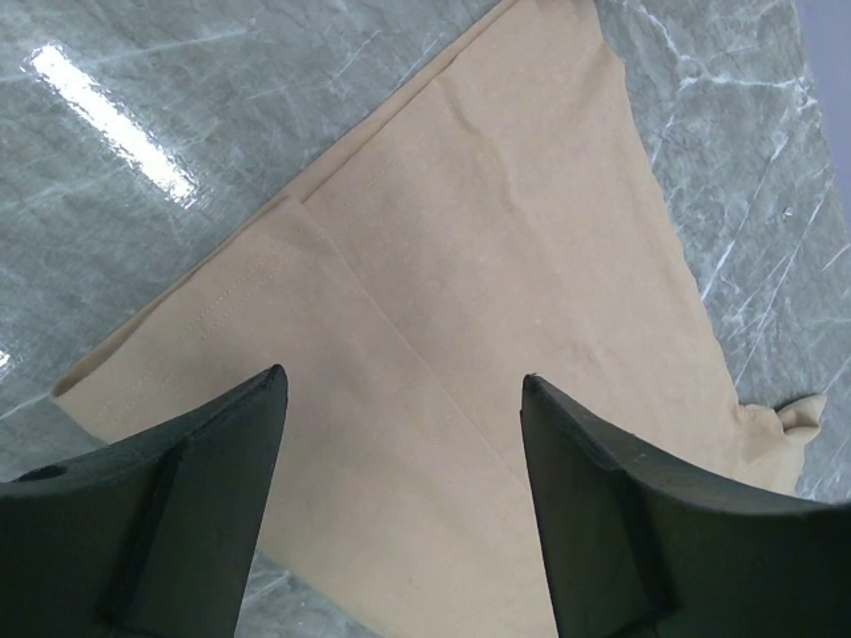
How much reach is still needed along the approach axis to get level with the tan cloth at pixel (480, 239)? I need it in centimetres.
about 13.7 cm

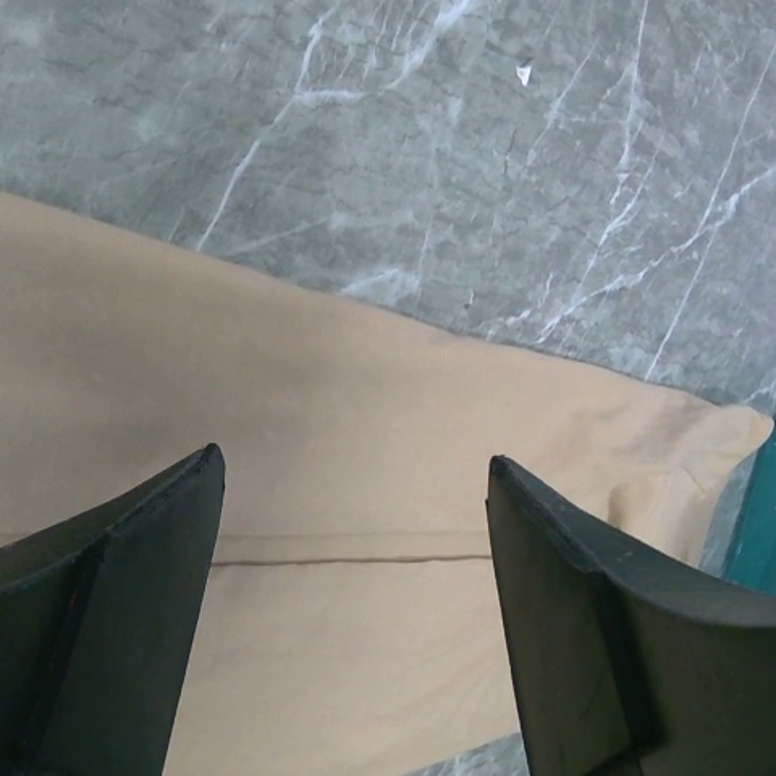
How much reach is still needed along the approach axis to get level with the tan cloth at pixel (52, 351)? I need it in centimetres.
about 4.6 cm

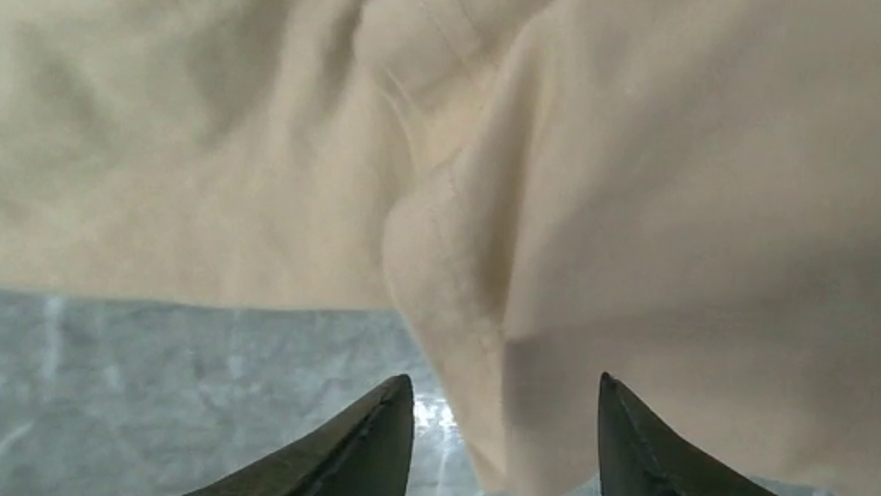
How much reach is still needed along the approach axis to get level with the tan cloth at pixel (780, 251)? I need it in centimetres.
about 3.9 cm

